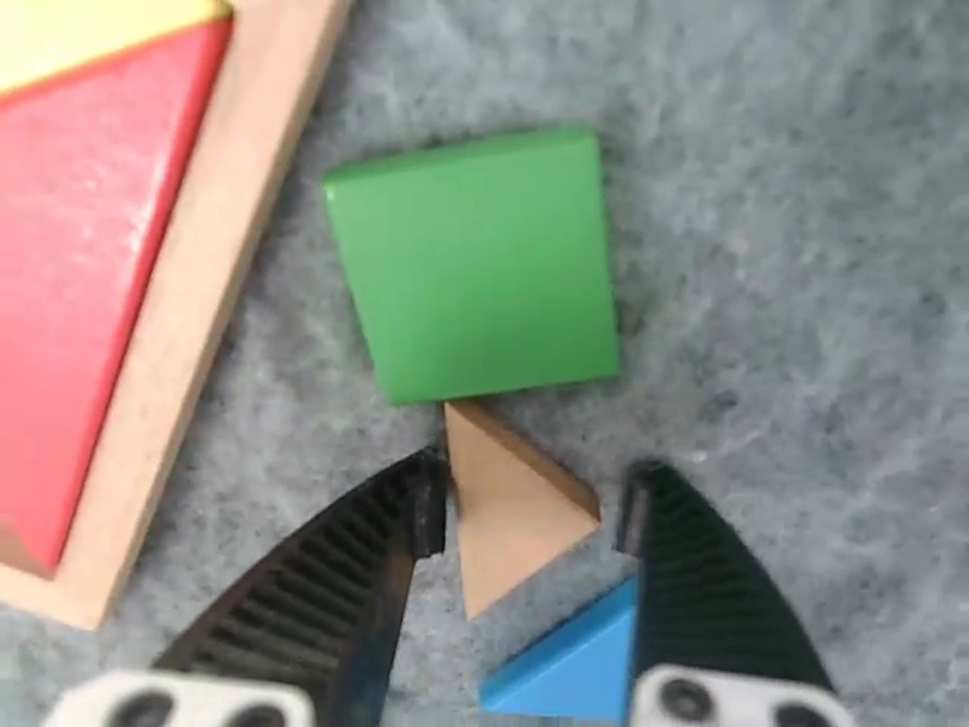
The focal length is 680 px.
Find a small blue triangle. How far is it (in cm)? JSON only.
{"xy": [573, 673], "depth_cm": 13.4}
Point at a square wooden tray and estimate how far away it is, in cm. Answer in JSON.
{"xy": [283, 38], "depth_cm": 7.9}
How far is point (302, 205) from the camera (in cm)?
9.9
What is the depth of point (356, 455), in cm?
11.9
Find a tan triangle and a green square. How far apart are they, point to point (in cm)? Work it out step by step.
Tan triangle: at (526, 511), depth ≈ 11.7 cm
Green square: at (473, 243), depth ≈ 9.5 cm
Offset across the image ≈ 4.3 cm
Depth offset = 11.7 − 9.5 = 2.2 cm
Total distance = √(offset across the image² + depth offset²) = √(4.3² + 2.2²) = 4.8 cm
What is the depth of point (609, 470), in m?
0.119
